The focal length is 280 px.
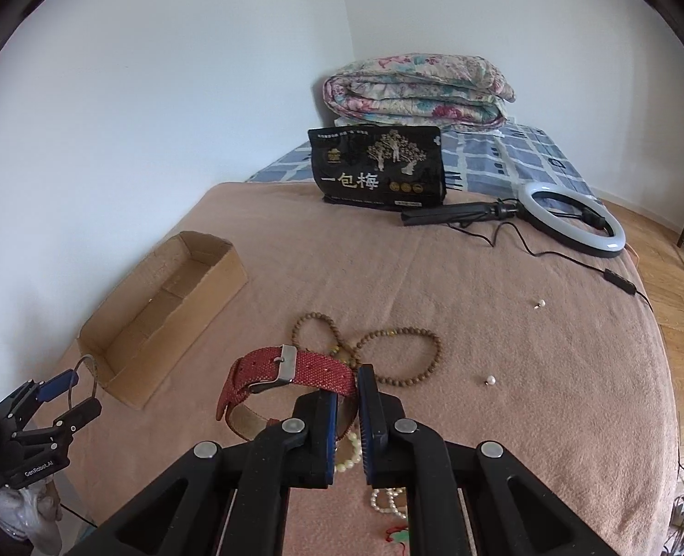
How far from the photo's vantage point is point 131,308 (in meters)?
0.370

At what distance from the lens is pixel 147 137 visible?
18.56 inches

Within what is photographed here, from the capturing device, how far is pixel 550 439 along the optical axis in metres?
0.174

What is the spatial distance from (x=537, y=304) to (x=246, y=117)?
0.869m

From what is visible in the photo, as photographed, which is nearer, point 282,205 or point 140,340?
point 140,340

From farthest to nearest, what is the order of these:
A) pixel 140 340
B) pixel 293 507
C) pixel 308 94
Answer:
pixel 308 94 > pixel 140 340 > pixel 293 507

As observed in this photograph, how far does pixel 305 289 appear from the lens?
0.369 metres

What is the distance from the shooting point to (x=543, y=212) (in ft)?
1.278

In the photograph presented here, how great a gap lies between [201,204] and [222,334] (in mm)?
450

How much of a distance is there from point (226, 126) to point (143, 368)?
69.1 centimetres

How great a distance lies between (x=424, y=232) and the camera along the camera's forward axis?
1.408 ft

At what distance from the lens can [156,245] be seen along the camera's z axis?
1.802 ft

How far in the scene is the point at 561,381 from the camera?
0.212m

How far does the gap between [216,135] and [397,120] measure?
690 millimetres

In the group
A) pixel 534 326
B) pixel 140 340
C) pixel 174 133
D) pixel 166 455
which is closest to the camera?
pixel 166 455

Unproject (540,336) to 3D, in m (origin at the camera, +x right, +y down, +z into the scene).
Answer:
(0.225, 0.062, 0.258)

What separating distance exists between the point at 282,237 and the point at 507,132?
3.617 feet

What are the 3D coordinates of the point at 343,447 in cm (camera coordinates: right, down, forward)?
(0.1, 14.6, 21.4)

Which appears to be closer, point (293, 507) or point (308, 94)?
point (293, 507)

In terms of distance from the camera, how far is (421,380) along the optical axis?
25.0 cm

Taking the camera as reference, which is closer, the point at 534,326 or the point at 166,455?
the point at 166,455

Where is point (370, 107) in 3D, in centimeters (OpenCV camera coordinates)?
(11.0, -67.7, 97.1)

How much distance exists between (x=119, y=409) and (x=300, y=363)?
349 millimetres
